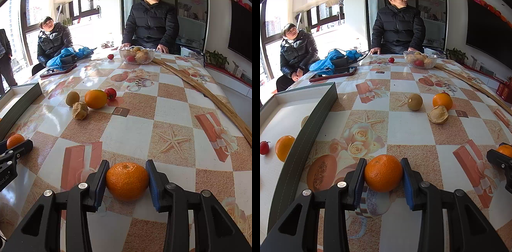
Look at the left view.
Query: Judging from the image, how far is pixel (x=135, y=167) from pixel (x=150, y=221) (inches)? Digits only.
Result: 2.3
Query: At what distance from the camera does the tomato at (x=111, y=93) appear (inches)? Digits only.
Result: 7.9
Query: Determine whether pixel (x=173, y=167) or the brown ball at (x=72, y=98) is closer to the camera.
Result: pixel (x=173, y=167)
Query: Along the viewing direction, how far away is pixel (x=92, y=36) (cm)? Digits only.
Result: 109.6
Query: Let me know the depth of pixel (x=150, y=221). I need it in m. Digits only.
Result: 0.083
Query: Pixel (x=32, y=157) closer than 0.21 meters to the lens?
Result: Yes.
